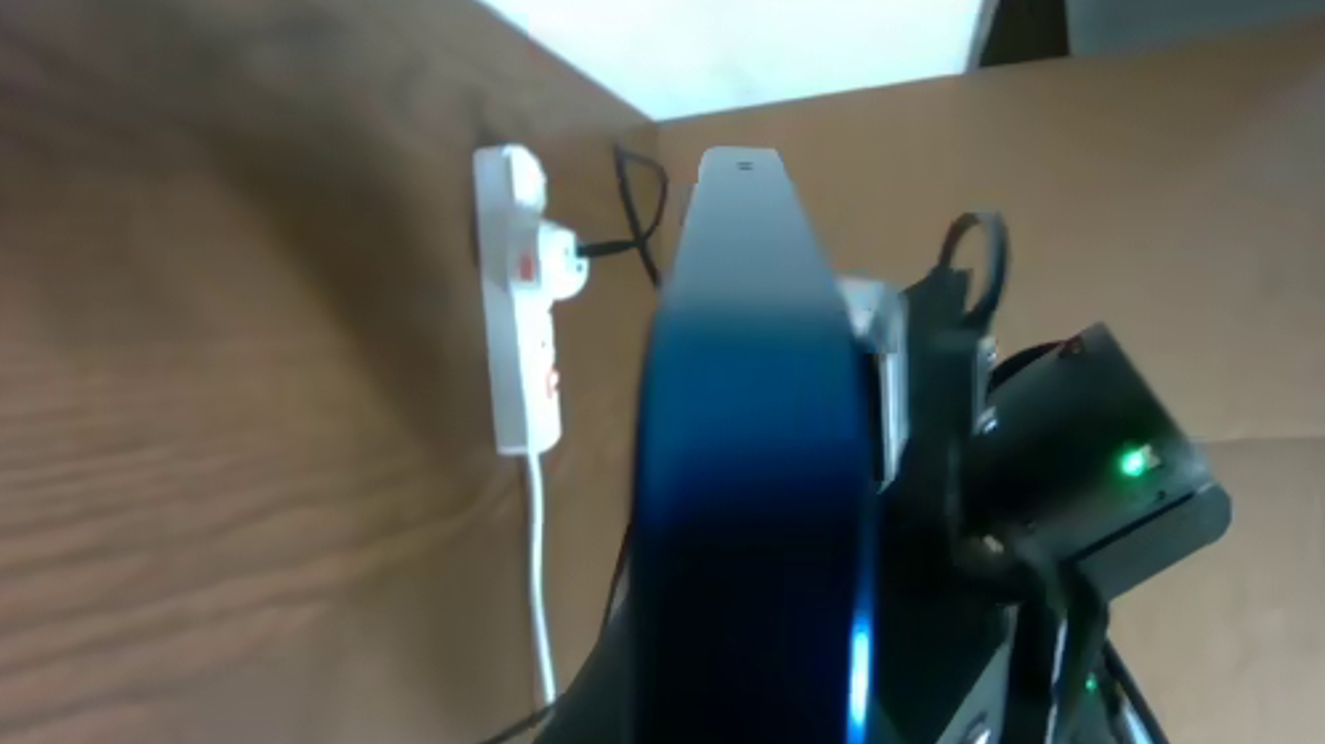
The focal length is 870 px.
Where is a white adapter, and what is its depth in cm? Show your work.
Location: (529, 251)
Opposite edges: (523, 149), (550, 446)
Size in pixels = sqrt((550 - 523)^2 + (446 - 149)^2) = 298 px
Physical size: about 20.3 cm
Depth = focal length * physical size / size in pixels = 870 * 20.3 / 298 = 59.3 cm
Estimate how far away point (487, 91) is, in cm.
60.8
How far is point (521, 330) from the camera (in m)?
0.57
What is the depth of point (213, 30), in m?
0.36
